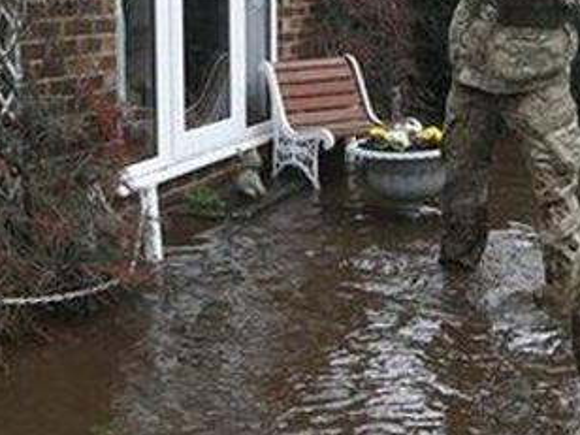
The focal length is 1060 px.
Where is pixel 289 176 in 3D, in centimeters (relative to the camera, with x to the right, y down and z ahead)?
(0, -27, 687)

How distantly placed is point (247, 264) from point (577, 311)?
9.22 ft

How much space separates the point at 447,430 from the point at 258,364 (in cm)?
81

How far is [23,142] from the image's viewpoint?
4.13m

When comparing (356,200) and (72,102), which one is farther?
(356,200)

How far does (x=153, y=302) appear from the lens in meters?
4.46

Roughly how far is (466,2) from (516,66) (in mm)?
419

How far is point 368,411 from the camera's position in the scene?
11.1 ft

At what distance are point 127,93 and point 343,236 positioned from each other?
1353 millimetres

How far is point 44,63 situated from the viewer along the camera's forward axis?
4.50 meters

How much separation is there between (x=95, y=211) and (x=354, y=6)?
3.87m

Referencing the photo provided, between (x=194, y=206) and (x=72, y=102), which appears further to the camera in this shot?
(x=194, y=206)

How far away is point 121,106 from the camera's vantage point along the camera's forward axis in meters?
4.64

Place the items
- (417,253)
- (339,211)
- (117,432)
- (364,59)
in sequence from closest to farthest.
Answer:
1. (117,432)
2. (417,253)
3. (339,211)
4. (364,59)

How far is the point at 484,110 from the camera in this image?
4.41 m

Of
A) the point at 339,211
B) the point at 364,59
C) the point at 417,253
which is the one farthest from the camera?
the point at 364,59

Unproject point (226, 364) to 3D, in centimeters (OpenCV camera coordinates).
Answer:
(-22, 51, 378)

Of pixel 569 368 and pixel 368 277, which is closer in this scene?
pixel 569 368

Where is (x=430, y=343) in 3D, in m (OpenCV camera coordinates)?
(0.52, 0.46, 3.94)

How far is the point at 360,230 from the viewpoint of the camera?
5.62 m

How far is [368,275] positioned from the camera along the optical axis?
189 inches

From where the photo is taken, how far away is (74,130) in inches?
166

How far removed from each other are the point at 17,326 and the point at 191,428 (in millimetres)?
1023
